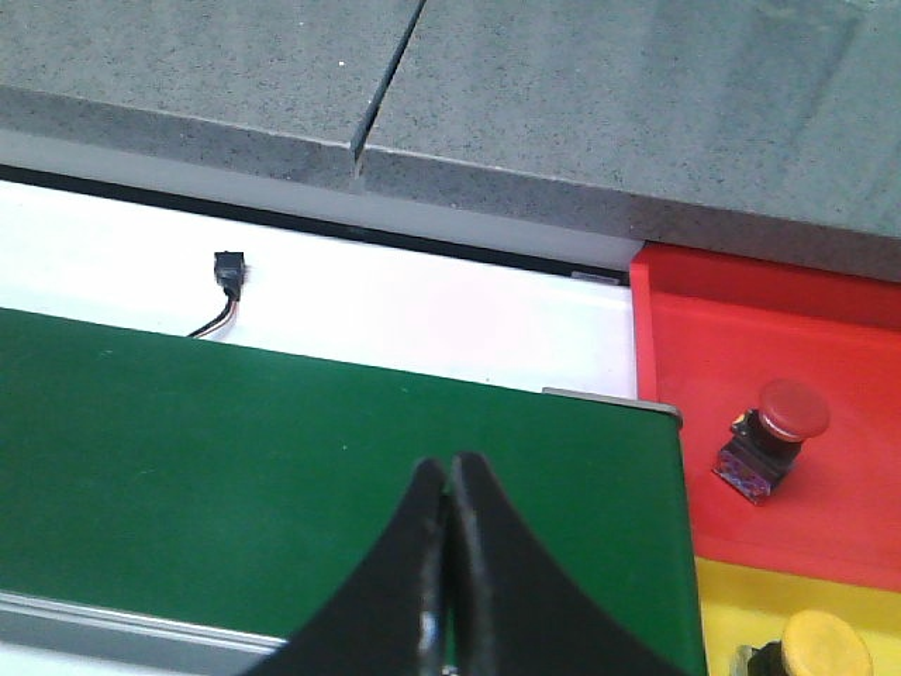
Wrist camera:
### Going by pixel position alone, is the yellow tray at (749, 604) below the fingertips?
yes

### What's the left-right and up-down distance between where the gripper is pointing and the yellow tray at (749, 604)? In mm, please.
160 millimetres to the right; 207 millimetres down

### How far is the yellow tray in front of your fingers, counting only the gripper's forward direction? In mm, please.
206 millimetres

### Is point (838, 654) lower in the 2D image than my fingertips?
yes

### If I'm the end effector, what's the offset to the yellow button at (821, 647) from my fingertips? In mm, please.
157 millimetres to the right; 164 millimetres down; 134 millimetres forward

